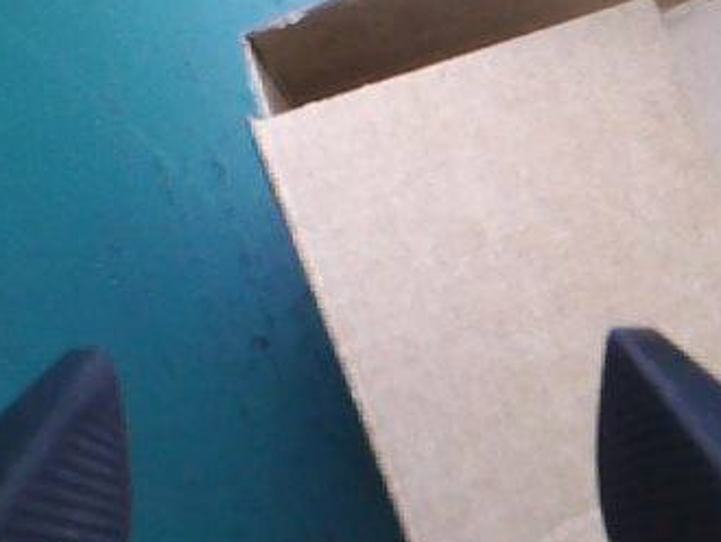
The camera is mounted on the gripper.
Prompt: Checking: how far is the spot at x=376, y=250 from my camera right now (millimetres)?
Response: Approximately 210 mm.

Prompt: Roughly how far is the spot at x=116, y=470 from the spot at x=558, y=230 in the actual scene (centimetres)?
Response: That's roughly 13.1 cm.

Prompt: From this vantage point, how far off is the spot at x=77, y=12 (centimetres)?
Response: Roughly 32.3 cm from the viewpoint.

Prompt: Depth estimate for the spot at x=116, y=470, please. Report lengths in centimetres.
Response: Its depth is about 11.5 cm.

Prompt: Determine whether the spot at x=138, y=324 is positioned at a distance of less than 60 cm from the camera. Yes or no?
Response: yes

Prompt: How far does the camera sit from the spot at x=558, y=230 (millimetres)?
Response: That's 224 mm.

